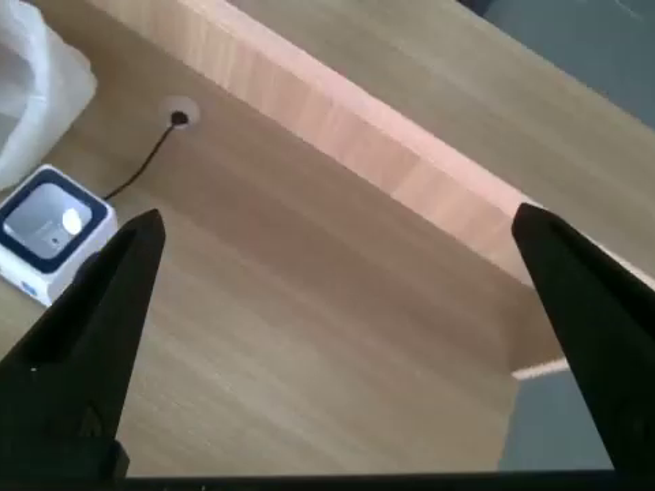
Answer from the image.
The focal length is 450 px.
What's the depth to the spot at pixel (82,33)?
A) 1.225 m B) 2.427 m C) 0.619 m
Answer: C) 0.619 m
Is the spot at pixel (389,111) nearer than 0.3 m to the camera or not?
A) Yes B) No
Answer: B) No
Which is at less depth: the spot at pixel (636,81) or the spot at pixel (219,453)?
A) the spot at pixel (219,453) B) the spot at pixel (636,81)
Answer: A) the spot at pixel (219,453)
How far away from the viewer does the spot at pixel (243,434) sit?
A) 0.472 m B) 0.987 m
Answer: A) 0.472 m
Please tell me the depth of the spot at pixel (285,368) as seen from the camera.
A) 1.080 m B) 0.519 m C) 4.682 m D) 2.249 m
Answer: B) 0.519 m
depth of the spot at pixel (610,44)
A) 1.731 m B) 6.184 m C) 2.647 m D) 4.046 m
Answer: C) 2.647 m
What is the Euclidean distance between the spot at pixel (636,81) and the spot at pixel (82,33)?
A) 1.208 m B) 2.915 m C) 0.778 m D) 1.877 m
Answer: B) 2.915 m
